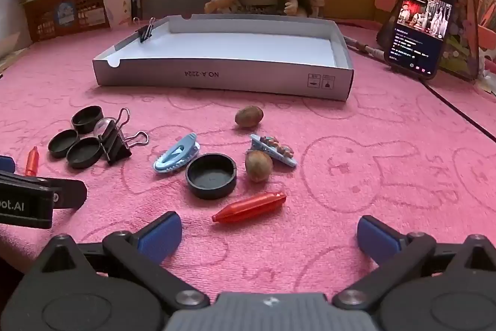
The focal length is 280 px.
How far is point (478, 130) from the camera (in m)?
0.25
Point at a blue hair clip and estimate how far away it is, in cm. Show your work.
Position in the image: (176, 152)
Edge pixels: (157, 173), (197, 141)
Apparent size = sqrt((197 - 157)^2 + (173 - 141)^2) = 51 px
Actual size ≈ 3.6 cm
Distance from the camera = focal length * actual size / apparent size = 280 * 3.6 / 51 = 19.8 cm
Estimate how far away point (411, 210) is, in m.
0.17
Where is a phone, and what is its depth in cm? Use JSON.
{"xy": [421, 25], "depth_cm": 32.0}
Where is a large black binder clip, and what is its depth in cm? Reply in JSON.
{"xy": [117, 139], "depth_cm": 19.0}
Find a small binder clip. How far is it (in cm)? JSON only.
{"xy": [146, 31], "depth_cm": 37.7}
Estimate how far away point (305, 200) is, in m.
0.17
